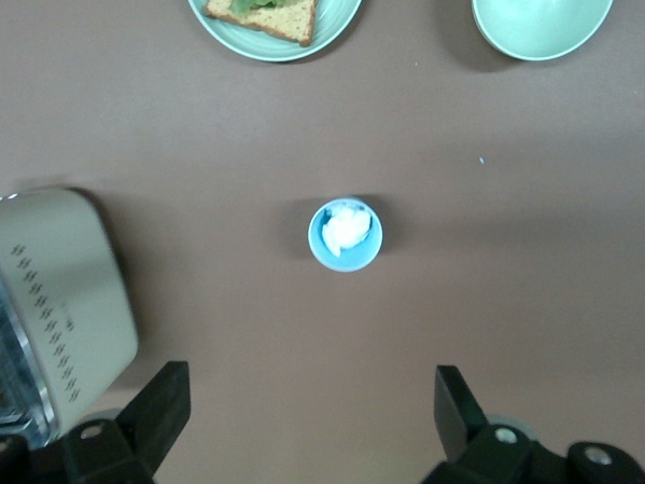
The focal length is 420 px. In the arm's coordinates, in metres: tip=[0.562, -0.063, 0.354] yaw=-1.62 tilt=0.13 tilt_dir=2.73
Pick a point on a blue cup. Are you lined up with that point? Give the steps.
Blue cup: at (355, 258)
Going straight down, the gripper lands at: (343, 225)
Gap right in the image ≈ 0.014 m
Gap up in the image ≈ -0.035 m
Image right, in the arm's axes = (cos(yaw), sin(yaw)) = (cos(-1.62), sin(-1.62)) = (-0.049, -0.999)
Image up, in the arm's axes = (-sin(yaw), cos(yaw)) = (0.999, -0.049)
Move = gap right · image right + gap up · image up = 0.014 · (-0.049, -0.999) + (-0.035) · (0.999, -0.049) = (-0.036, -0.012) m
Goal = tip + move = (0.562, -0.063) + (-0.036, -0.012) = (0.526, -0.075) m
Length of the move = √((-0.036)² + (-0.012)²) = 0.038 m
Lined up (within 0.02 m)? 0.038 ≥ 0.02, so no
